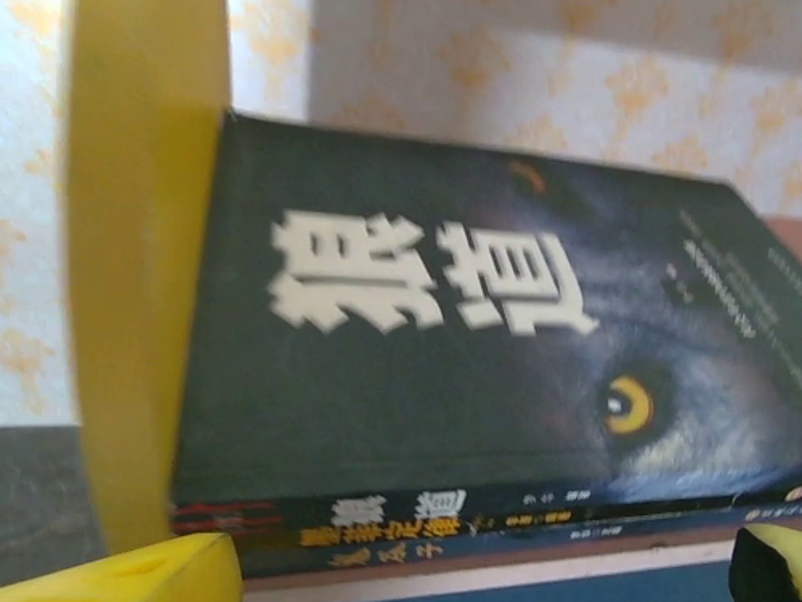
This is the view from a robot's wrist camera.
Input: How far is the black wolf-cover book at pixel (x=449, y=331) from where the fingertips are, in cm?
Output: 8.3
